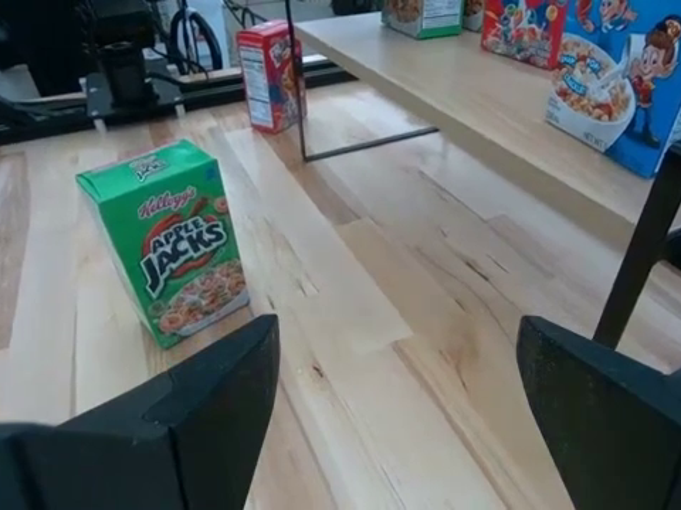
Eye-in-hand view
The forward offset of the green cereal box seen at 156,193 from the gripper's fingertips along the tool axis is 16.2cm.
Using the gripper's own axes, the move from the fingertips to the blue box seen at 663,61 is 10.5cm right, 6.5cm up and 9.3cm forward.
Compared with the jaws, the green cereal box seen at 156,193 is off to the left.
